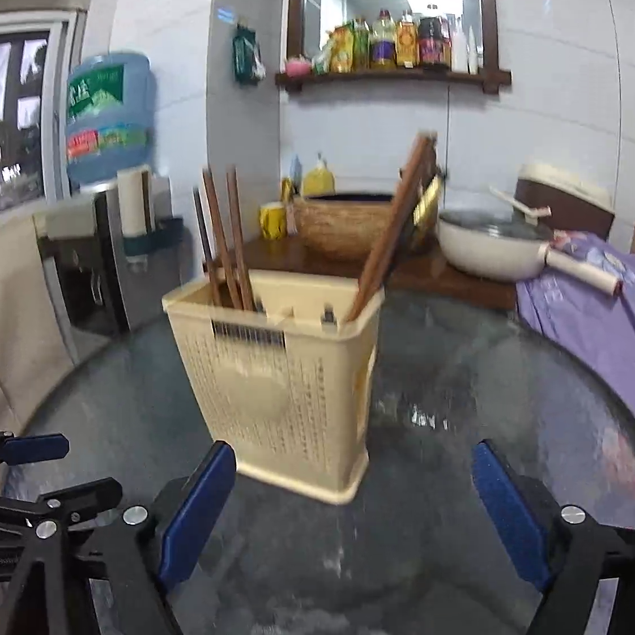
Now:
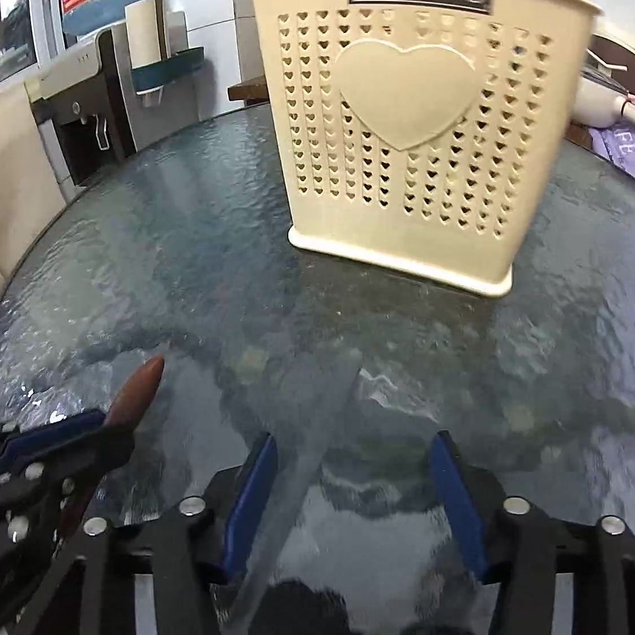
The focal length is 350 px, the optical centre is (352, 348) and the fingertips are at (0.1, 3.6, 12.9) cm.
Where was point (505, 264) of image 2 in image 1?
[342, 482]
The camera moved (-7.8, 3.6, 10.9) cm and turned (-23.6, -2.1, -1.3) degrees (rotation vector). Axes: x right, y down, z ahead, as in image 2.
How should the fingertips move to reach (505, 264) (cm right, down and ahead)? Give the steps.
In image 1: (342, 482)
Lens distortion: too large to triangulate
Estimated depth ≈ 16.4 cm
Right of the camera ≈ 7.9 cm
Down from the camera ≈ -4.3 cm
From the fingertips = (right, down, depth) − fingertips = (7.9, -4.3, 16.4) − (0.1, 3.6, 12.9) = (7.8, -7.9, 3.5) cm
Between the fingers? no
